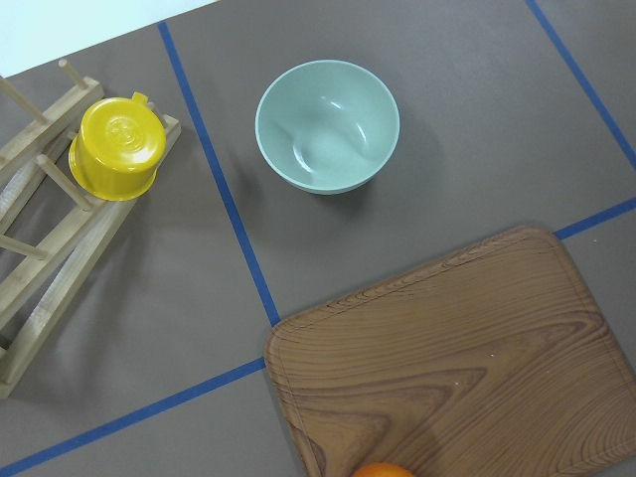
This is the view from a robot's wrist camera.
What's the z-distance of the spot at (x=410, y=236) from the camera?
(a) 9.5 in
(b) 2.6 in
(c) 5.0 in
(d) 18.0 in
(d) 18.0 in
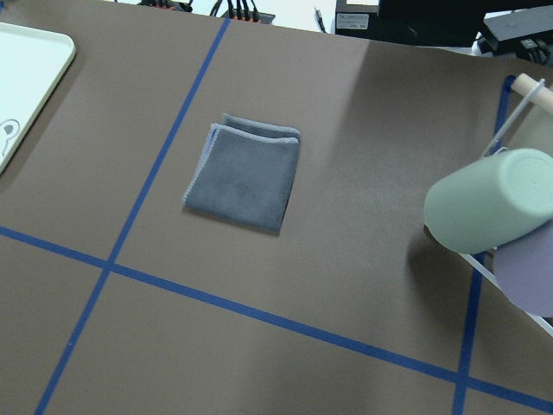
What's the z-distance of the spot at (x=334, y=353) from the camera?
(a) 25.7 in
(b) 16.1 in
(b) 16.1 in
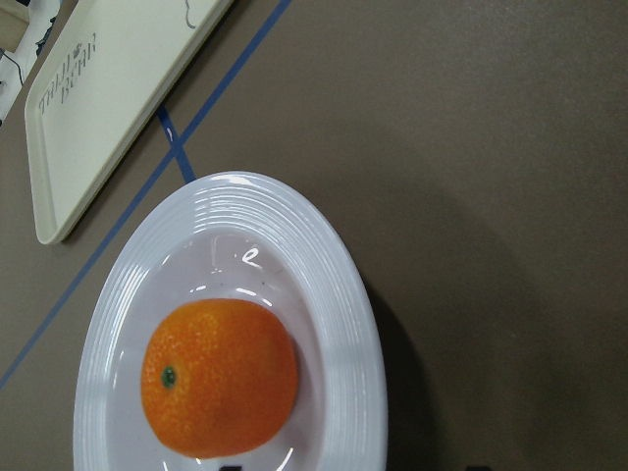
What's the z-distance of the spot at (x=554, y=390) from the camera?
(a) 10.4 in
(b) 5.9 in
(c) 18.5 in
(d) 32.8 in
(b) 5.9 in
